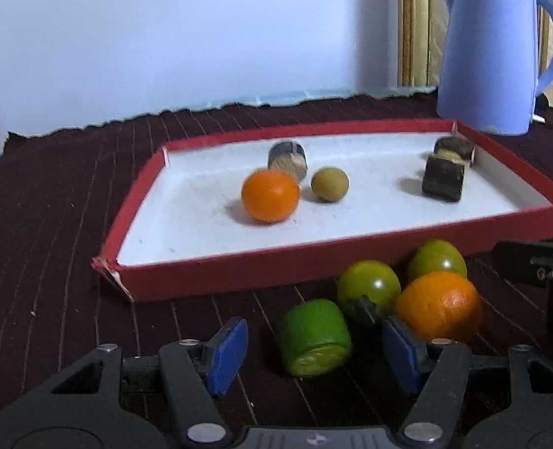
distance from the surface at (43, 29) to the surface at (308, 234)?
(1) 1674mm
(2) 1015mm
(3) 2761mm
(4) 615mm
2
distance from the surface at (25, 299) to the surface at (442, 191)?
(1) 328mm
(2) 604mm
1
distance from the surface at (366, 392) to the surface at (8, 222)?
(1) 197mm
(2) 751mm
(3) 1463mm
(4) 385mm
4
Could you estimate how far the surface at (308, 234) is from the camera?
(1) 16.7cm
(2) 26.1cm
2
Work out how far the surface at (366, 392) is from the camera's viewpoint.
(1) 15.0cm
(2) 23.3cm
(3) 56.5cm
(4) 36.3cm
1
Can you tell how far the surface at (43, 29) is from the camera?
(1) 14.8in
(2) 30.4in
2
